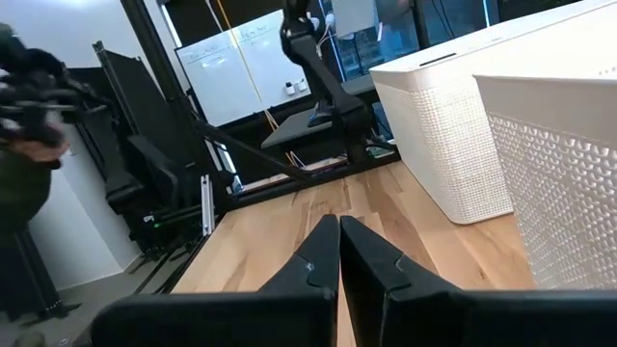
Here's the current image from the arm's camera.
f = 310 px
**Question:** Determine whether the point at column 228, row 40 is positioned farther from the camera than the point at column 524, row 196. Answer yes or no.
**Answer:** Yes.

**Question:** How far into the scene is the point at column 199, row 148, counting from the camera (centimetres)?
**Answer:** 75.9

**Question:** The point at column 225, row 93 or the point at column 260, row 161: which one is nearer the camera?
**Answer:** point at column 260, row 161

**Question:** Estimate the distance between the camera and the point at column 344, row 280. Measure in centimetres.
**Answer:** 9.4

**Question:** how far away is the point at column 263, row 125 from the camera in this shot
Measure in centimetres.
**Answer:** 353.6

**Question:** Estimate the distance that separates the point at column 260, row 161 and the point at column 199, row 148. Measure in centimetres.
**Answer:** 15.3

